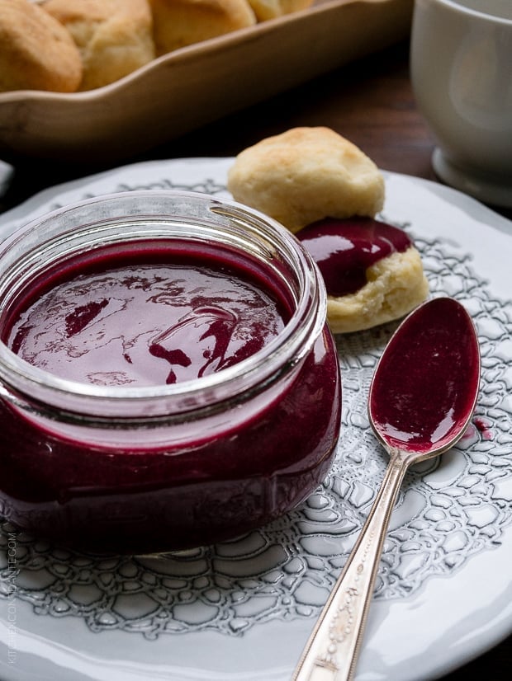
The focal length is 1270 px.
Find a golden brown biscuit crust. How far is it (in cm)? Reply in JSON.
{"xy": [307, 177], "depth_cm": 38.7}
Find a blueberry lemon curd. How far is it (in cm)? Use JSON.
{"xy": [144, 319], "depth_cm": 32.0}
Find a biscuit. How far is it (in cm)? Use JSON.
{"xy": [324, 227], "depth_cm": 38.8}
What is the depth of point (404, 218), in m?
0.418
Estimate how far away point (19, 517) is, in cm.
31.0
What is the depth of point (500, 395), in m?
0.355
